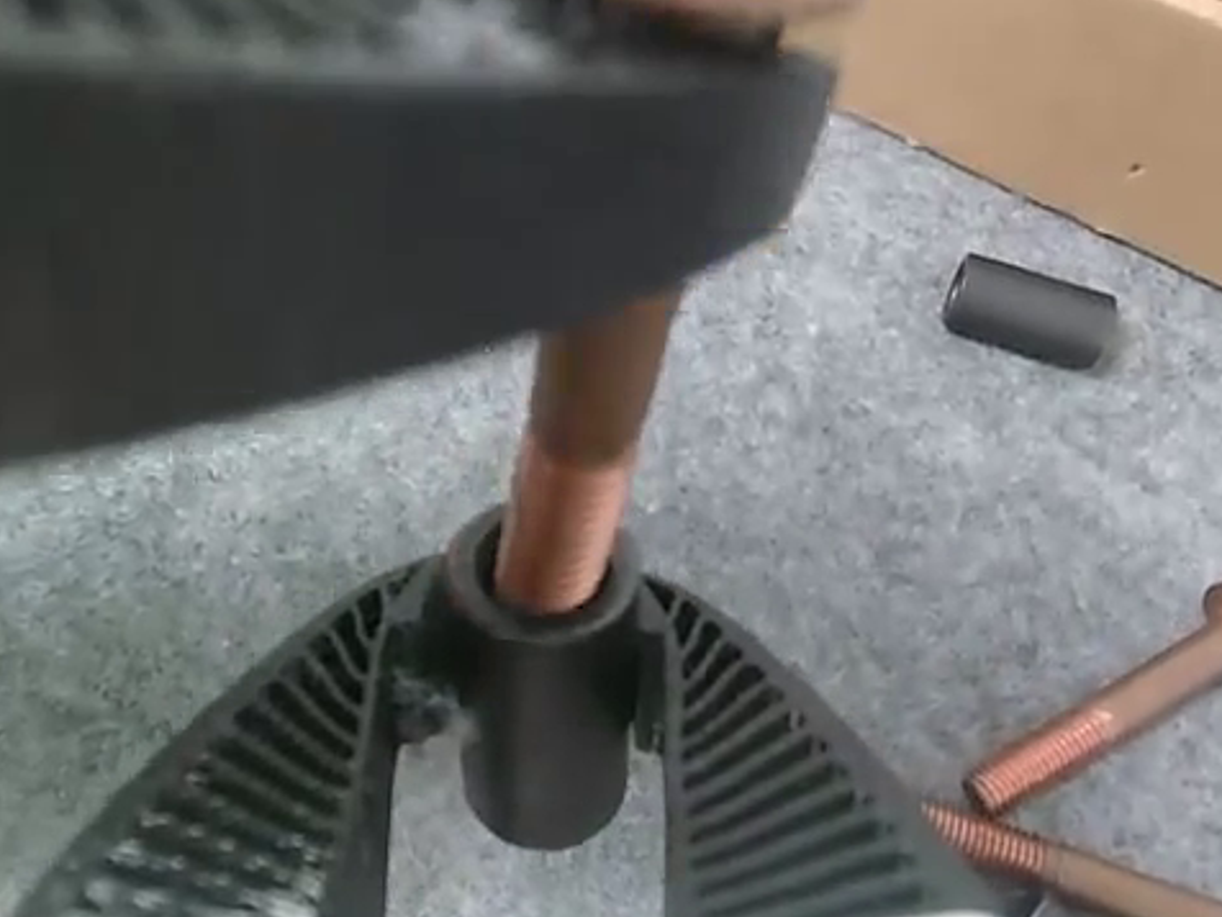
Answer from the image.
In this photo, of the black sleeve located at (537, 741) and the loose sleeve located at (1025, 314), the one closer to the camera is the black sleeve.
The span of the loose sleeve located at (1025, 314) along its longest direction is 37 mm.
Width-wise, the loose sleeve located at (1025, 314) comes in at 18 mm.
